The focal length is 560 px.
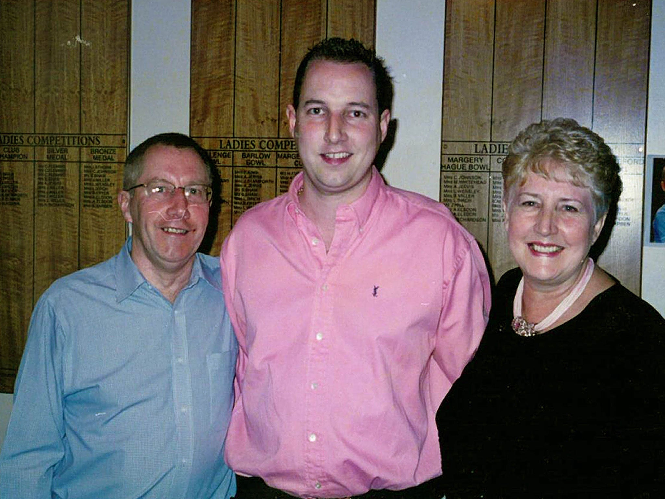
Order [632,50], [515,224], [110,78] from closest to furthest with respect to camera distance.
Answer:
[515,224] → [632,50] → [110,78]

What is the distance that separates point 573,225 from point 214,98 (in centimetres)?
188

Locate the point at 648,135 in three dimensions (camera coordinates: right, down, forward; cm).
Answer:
(137, -49, 241)

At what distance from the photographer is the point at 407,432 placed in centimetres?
161

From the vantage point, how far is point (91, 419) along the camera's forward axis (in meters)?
1.69

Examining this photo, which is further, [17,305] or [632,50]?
[17,305]

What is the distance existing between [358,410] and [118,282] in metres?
0.86

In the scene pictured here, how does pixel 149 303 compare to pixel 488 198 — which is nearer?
pixel 149 303

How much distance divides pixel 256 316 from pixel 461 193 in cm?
126

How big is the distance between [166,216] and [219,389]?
58 cm

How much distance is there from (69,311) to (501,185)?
6.03ft

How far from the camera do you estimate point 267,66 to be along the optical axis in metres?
2.65

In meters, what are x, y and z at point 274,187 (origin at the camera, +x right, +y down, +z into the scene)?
(-0.28, -0.30, 2.68)

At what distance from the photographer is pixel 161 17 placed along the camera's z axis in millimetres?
2750

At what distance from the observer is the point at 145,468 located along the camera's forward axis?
5.46 feet

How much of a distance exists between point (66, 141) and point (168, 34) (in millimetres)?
764

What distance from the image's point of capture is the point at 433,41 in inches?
99.4

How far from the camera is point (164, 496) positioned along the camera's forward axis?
168 cm

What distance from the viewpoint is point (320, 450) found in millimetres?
1568

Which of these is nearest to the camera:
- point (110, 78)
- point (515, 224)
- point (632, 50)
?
point (515, 224)

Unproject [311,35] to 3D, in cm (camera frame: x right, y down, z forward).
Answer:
(-10, -100, 260)

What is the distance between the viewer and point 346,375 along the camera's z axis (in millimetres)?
1598
